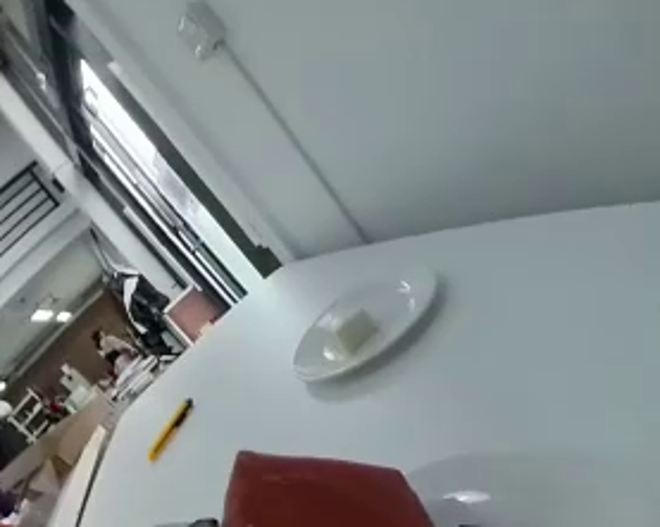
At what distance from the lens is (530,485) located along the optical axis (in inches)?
4.14

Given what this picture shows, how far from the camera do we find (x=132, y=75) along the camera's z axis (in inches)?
35.48

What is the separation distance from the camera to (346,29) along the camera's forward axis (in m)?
0.463

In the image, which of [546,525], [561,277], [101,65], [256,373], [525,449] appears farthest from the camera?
[101,65]

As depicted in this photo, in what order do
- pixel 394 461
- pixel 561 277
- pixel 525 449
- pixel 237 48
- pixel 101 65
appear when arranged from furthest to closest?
pixel 101 65
pixel 237 48
pixel 561 277
pixel 394 461
pixel 525 449

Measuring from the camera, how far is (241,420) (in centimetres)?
31.3

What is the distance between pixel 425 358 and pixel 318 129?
0.509 meters

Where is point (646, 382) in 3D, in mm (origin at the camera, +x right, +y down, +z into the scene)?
(129, 41, 111)

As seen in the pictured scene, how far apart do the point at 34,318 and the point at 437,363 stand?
5.643m

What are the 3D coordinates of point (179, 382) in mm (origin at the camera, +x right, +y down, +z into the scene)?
(-294, 221, 639)

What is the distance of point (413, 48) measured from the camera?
42.2 cm

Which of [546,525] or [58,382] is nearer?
[546,525]

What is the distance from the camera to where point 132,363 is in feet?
12.226

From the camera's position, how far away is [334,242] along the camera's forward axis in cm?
82.6

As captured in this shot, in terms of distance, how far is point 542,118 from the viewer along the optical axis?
0.364 metres

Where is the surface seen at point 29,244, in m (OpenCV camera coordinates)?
(-3.840, -0.436, 3.964)

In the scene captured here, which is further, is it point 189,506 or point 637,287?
point 189,506

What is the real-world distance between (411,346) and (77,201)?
4.672 meters

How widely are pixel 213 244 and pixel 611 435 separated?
2.507m

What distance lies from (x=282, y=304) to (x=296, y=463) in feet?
1.733

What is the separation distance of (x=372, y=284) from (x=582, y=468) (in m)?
0.286

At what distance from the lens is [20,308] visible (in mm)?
4021

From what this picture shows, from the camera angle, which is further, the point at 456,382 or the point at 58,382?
the point at 58,382
